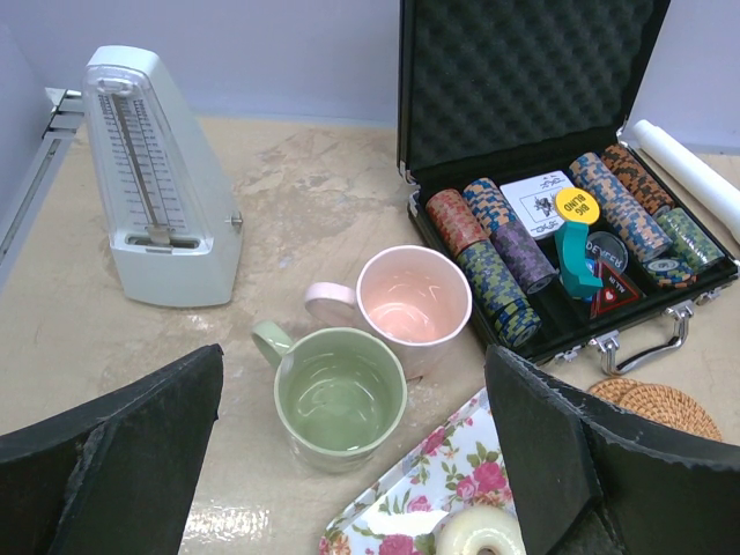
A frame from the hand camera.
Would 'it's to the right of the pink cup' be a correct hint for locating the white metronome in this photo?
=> No
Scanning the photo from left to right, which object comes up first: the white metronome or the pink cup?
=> The white metronome
